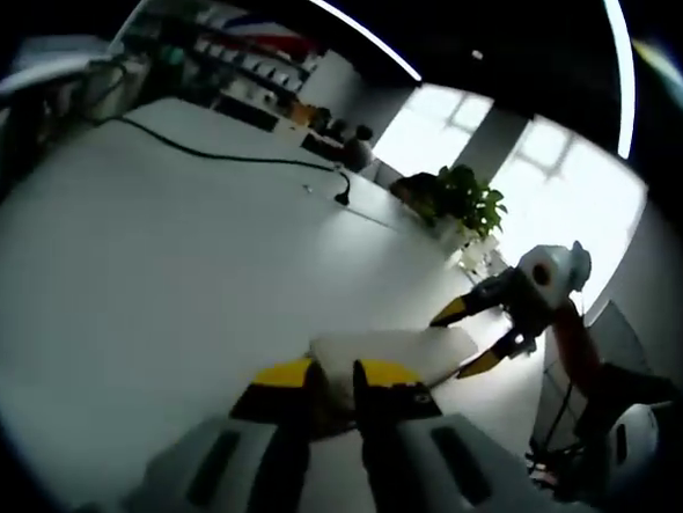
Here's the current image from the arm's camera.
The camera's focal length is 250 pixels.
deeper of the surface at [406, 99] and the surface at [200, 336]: surface at [406, 99]
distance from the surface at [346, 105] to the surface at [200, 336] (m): 5.31
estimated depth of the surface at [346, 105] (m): 4.35
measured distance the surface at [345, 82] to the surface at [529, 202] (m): 4.09
